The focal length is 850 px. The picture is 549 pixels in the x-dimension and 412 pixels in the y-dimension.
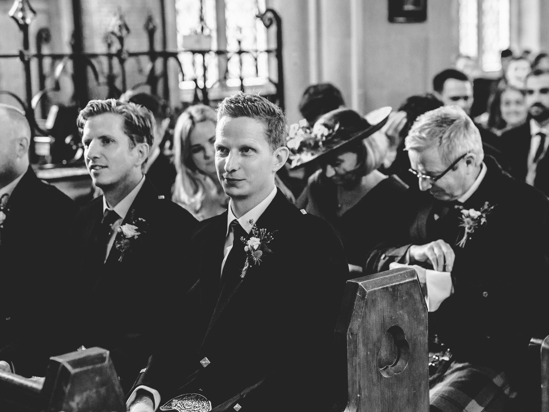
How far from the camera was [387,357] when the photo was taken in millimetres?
2495

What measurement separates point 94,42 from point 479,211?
30.3 feet

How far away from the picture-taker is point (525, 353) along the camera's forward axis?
313cm

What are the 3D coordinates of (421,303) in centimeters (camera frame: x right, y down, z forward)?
(44, 29, 255)

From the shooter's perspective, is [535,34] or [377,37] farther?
[535,34]

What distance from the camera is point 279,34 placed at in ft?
25.0

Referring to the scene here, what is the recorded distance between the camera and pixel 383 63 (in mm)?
7786

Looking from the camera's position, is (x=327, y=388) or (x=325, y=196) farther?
(x=325, y=196)

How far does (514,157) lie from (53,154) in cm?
394

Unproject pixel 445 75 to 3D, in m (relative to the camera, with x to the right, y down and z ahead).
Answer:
(1.37, -1.04, 6.77)

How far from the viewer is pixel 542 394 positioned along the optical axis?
2.95 metres

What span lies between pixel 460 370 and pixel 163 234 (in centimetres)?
121

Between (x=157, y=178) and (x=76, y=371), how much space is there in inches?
129

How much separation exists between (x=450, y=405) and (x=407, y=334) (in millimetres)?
568

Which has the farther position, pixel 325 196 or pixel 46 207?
pixel 325 196

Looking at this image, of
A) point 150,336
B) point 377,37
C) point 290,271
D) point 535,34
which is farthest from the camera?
point 535,34

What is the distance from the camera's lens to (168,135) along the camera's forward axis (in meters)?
6.26

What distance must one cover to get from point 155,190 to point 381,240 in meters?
1.26

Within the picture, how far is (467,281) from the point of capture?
3.19m

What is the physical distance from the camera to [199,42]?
704 centimetres

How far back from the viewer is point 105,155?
314 centimetres

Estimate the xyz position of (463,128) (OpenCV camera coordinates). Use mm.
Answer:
(736, -303, 3290)

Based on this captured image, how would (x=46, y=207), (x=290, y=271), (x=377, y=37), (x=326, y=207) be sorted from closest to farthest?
1. (x=290, y=271)
2. (x=46, y=207)
3. (x=326, y=207)
4. (x=377, y=37)
